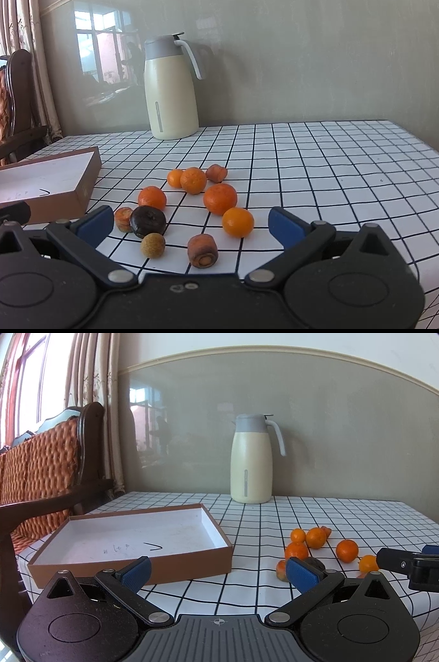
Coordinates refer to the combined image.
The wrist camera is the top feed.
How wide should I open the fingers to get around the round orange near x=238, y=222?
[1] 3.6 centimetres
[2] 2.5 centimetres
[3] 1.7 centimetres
1
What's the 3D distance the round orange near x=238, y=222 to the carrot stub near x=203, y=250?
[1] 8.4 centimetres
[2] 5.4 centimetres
2
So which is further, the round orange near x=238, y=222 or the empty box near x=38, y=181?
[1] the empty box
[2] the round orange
1
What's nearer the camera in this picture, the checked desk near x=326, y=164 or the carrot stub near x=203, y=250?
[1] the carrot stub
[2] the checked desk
1
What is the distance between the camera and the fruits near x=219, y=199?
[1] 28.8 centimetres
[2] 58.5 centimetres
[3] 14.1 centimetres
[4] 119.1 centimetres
1
